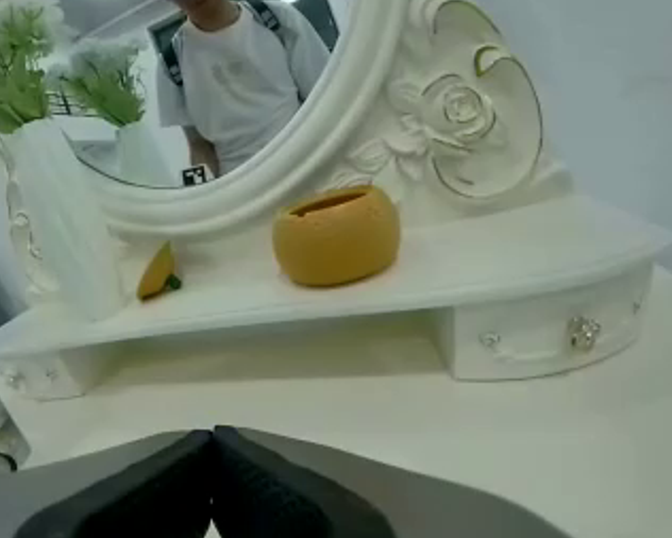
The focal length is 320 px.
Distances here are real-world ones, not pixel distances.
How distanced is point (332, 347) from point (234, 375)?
0.330ft

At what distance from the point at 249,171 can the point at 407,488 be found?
277 millimetres

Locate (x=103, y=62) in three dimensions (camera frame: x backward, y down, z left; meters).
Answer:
(-0.306, -0.287, 0.287)

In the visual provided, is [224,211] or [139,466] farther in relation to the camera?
[224,211]

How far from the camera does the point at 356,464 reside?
87 mm

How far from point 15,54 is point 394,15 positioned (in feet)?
1.135

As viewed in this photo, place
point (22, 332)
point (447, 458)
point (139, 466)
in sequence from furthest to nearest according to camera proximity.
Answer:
point (22, 332) → point (447, 458) → point (139, 466)

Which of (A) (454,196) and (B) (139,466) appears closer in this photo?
(B) (139,466)

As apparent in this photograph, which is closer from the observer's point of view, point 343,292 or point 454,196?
point 343,292

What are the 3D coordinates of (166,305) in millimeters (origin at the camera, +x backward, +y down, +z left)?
(-268, 35, 154)

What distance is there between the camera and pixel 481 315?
0.748ft

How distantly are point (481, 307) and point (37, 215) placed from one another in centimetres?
37.6

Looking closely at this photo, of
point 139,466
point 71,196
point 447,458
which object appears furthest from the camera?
point 71,196

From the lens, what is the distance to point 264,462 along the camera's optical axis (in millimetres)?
81

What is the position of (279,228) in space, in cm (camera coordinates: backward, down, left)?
(-24.1, -3.1, 4.1)

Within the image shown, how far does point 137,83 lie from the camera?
351mm

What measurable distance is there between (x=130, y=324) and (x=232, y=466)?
0.218 m

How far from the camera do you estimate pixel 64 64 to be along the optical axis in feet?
0.931

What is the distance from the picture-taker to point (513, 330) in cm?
22.6

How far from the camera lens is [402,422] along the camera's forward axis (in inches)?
8.93

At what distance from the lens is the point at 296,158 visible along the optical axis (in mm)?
283

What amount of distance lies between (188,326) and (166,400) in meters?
0.103

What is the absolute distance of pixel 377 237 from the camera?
0.756 ft
